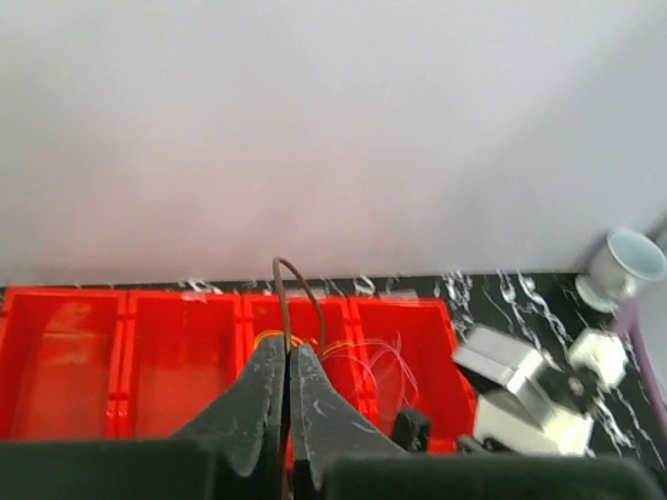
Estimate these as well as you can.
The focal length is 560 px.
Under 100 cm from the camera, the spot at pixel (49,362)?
Yep.
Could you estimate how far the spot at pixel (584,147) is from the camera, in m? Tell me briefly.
The spot at pixel (584,147) sits 0.655 m from the camera.
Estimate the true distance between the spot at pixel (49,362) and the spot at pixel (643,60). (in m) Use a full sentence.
The spot at pixel (643,60) lies at a distance from the spot at pixel (49,362) of about 0.682 m.
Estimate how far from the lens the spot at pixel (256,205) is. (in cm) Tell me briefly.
The depth of the spot at pixel (256,205) is 61.0 cm.
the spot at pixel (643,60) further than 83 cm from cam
Nope.
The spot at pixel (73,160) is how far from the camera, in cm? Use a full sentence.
The spot at pixel (73,160) has a depth from the camera of 50.8 cm.
